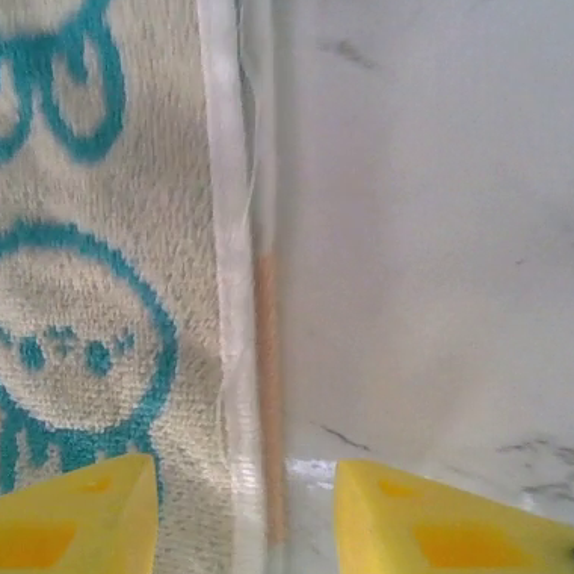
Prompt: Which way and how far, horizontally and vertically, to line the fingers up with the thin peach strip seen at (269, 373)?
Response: Right by 0.4cm / up by 0.3cm.

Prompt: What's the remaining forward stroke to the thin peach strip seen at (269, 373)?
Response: 2.6cm.

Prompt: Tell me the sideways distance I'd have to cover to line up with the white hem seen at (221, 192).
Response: Left by 0.5cm.

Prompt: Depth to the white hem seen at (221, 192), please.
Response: 11.3cm.

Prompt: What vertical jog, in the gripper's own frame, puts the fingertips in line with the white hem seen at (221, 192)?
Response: Up by 3.6cm.

